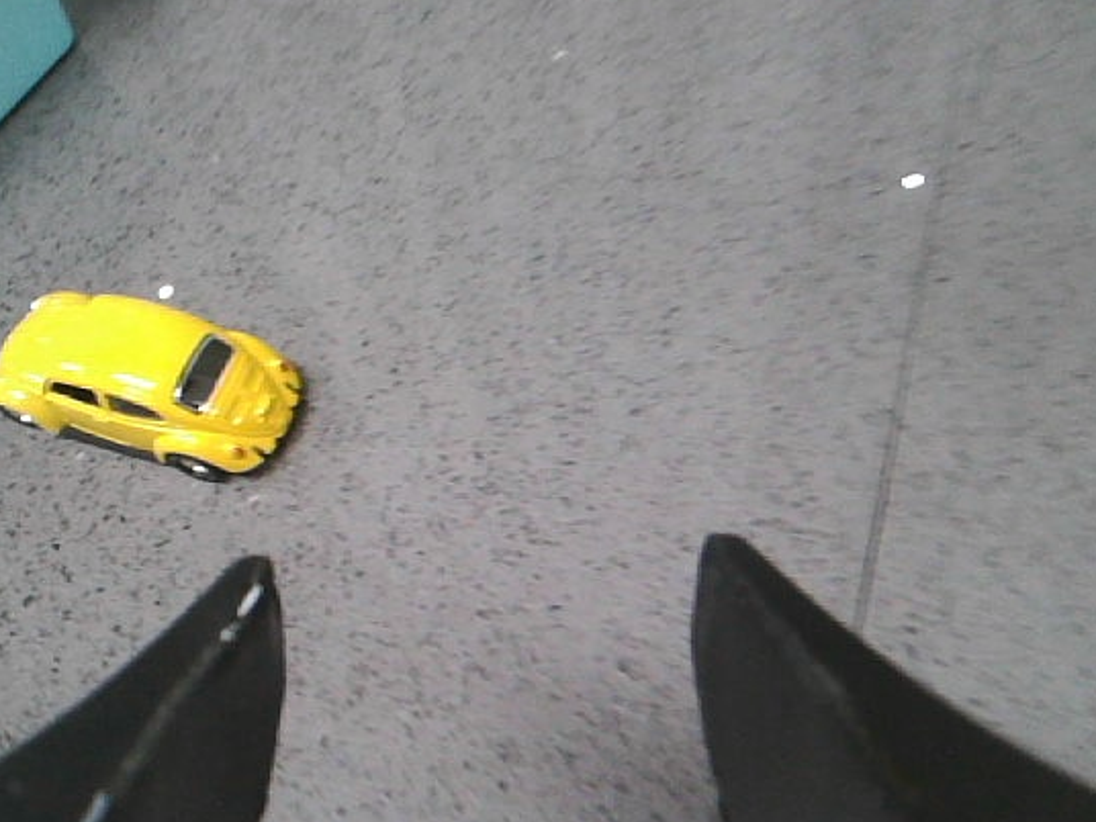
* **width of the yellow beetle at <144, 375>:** 5 centimeters
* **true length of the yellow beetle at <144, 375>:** 10 centimeters
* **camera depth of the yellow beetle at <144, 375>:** 31 centimeters
